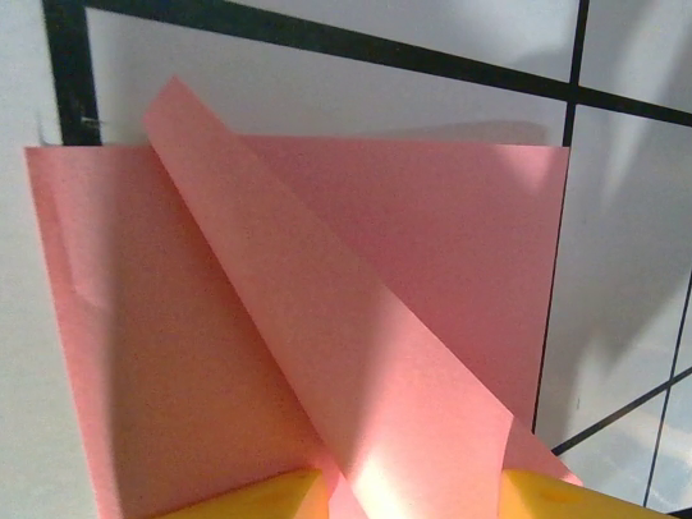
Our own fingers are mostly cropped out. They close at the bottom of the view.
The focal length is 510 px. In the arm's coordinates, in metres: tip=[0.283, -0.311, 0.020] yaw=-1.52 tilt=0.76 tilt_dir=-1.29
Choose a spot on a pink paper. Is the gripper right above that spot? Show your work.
Pink paper: pixel (413, 431)
Going straight down, the gripper lands at: (409, 493)
Error right in the image ~ -0.005 m
Error up in the image ~ 0.017 m
Image right, in the arm's axes = (cos(yaw), sin(yaw)) = (cos(-1.52), sin(-1.52)) = (0.051, -0.999)
Image up, in the arm's axes = (-sin(yaw), cos(yaw)) = (0.999, 0.051)
Move = error right * image right + error up * image up = -0.005 * (0.051, -0.999) + 0.017 * (0.999, 0.051) = (0.017, 0.006) m
New position = tip + move = (0.283, -0.311) + (0.017, 0.006) = (0.300, -0.305) m
Distance to move = sqrt(0.017**2 + 0.006**2) = 0.018 m
Lined up (within 0.02 m)? 0.018 < 0.02, so yes
